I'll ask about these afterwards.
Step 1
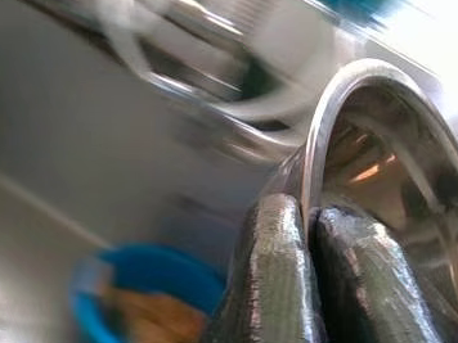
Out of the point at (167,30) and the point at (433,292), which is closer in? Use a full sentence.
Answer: Of the point at (433,292) and the point at (167,30), the one nearer the lens is the point at (433,292).
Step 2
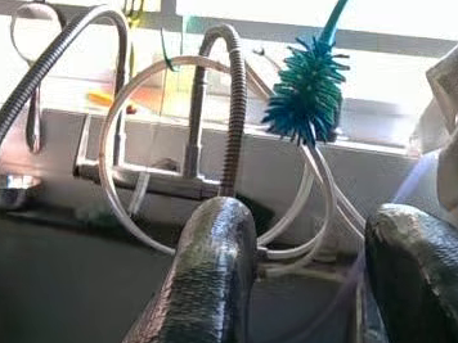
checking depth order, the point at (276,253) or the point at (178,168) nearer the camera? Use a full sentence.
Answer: Comparing the point at (276,253) and the point at (178,168), the smaller distance from the camera belongs to the point at (276,253).
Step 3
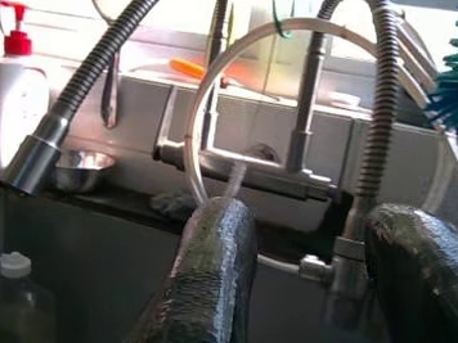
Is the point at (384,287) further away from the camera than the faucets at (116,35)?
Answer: no
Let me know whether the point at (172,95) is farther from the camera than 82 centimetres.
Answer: no
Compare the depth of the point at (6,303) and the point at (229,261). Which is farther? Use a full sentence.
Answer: Given the point at (6,303) and the point at (229,261), the farther one from the lens is the point at (6,303).
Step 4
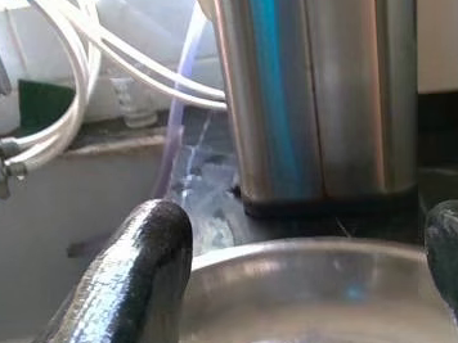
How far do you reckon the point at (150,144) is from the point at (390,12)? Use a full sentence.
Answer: The distance of the point at (150,144) from the point at (390,12) is about 28.2 centimetres.
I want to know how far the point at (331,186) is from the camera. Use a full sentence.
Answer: The point at (331,186) lies at roughly 29.4 centimetres from the camera.
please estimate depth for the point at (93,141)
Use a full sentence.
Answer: From the viewpoint of this photo, the point at (93,141) is 49.7 centimetres away.
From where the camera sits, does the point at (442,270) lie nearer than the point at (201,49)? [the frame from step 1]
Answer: yes
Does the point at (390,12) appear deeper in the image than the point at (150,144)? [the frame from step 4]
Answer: no
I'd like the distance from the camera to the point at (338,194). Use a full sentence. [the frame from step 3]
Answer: From the lens, the point at (338,194) is about 47.3 centimetres away.
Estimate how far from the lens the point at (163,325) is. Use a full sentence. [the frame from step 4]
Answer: The depth of the point at (163,325) is 7.2 centimetres.
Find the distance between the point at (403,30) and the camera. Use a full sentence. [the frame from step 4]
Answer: The point at (403,30) appears at a camera distance of 25.8 centimetres.
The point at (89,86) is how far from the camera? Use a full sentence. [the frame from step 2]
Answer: From where the picture was taken, the point at (89,86) is about 69.9 centimetres away.
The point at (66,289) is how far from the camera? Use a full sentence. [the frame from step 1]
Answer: The point at (66,289) sits 57.4 centimetres from the camera.
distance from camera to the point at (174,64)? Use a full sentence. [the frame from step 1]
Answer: The z-distance from the camera to the point at (174,64) is 55.8 centimetres.
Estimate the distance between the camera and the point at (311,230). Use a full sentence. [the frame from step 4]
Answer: The point at (311,230) lies at roughly 29.3 centimetres from the camera.
